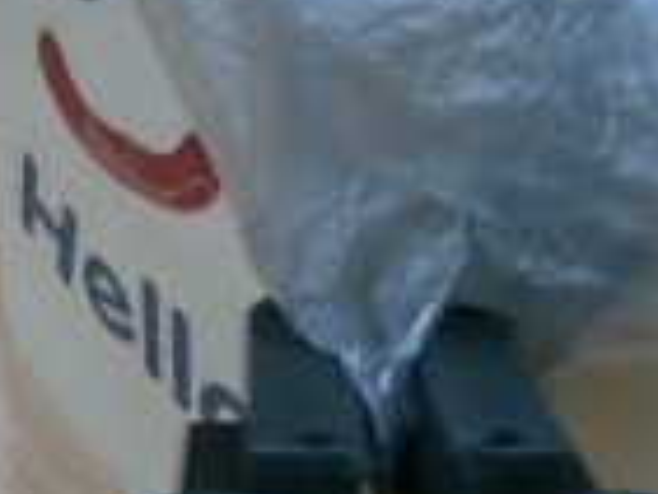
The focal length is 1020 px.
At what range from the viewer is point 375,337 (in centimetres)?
9.2

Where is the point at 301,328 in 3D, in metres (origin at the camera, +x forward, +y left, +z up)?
(0.093, 0.003, -0.008)

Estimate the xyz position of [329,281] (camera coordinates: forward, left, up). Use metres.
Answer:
(0.092, 0.000, -0.003)

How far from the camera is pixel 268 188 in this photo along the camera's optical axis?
0.092m

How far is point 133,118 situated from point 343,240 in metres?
0.052

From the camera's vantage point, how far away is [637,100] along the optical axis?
0.085 meters

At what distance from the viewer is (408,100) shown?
0.289ft

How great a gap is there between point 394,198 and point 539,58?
1.7cm

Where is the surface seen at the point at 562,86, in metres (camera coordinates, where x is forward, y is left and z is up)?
(0.086, -0.019, 0.013)

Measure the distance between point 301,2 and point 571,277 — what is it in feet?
0.110

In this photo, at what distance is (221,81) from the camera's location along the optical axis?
0.309 ft

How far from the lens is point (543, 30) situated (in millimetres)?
87

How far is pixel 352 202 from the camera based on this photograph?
0.090 m

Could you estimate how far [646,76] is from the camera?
0.085 metres

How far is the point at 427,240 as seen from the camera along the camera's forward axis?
90mm
